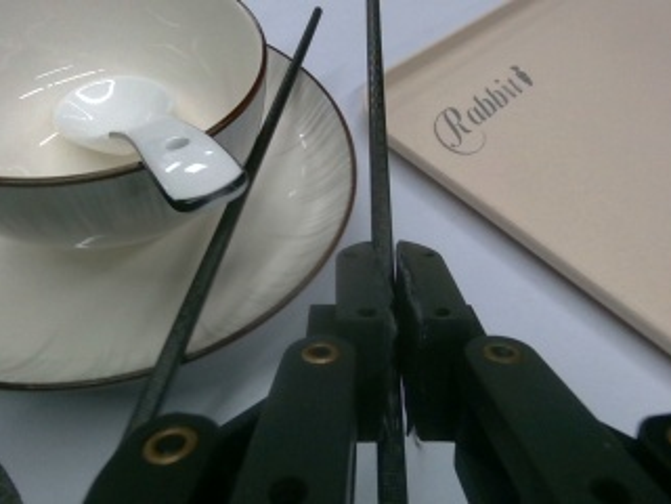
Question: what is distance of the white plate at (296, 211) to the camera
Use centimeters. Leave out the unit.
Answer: 19.2

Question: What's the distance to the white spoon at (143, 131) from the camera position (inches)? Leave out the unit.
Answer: 4.6

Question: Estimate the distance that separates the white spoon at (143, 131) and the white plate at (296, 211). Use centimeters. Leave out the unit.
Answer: 8.2

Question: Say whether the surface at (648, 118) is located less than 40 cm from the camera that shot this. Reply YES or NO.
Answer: YES

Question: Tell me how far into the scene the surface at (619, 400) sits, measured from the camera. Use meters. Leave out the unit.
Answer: 0.177

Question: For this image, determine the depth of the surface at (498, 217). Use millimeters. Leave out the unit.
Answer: 209

